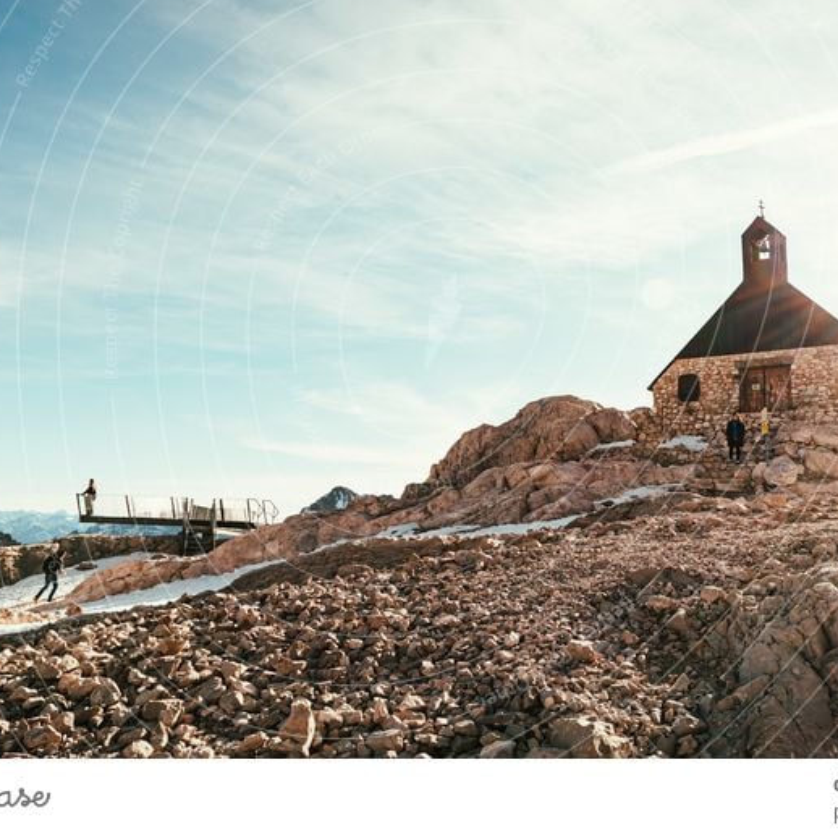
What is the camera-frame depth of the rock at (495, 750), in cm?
749.2
